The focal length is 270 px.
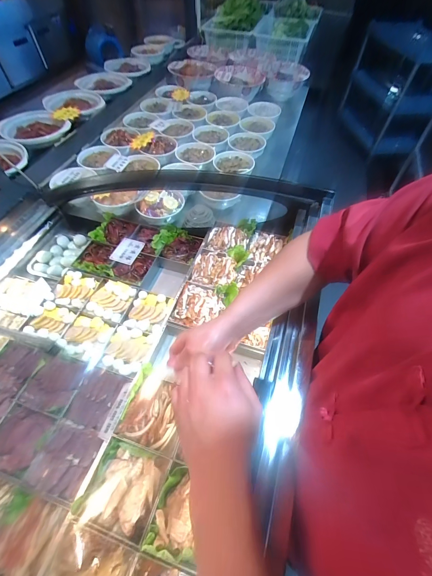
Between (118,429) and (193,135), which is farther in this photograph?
(193,135)

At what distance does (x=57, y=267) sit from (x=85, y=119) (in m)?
0.766

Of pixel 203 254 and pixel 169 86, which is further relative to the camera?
pixel 169 86

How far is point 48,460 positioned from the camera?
556 mm

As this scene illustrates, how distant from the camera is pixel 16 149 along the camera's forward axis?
3.519 ft

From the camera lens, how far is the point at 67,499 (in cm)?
52.4

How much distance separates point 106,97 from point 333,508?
6.054 feet

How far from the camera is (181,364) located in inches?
16.99

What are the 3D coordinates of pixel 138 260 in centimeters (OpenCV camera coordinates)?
(-25.0, -9.1, 87.8)

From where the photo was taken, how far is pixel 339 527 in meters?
0.244

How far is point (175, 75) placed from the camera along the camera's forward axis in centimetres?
172.3

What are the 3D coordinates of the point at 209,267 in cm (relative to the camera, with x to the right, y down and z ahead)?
(-1.9, -5.4, 72.6)

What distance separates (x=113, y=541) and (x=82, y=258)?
73.7cm

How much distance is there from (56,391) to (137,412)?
248mm

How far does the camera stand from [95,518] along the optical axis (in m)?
0.437

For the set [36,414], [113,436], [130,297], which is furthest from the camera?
[130,297]

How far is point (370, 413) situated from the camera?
24.3 centimetres

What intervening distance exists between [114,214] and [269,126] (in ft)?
3.575

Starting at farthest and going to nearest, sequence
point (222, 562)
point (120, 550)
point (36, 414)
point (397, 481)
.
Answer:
point (36, 414) → point (120, 550) → point (222, 562) → point (397, 481)

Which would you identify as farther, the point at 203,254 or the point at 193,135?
the point at 193,135

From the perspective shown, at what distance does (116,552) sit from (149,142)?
1330mm

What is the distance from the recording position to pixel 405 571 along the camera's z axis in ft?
0.575

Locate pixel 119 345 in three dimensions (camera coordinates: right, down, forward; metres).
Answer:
(-0.250, 0.148, 0.699)
